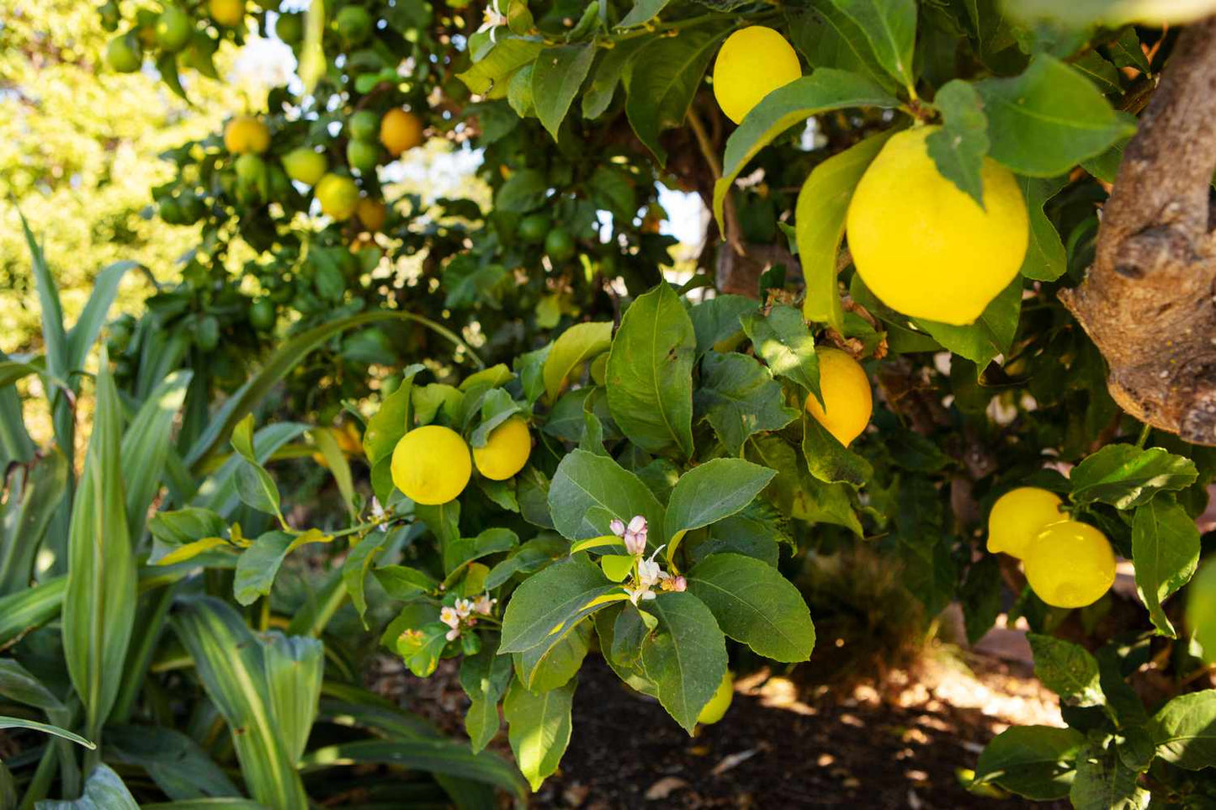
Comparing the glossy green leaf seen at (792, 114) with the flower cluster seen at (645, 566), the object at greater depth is the flower cluster.
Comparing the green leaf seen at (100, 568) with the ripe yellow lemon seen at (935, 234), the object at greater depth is the green leaf.
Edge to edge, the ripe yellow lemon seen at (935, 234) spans 2.8 inches.
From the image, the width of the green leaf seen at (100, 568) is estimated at 2.3 inches.
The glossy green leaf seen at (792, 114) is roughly 2.0 inches across.
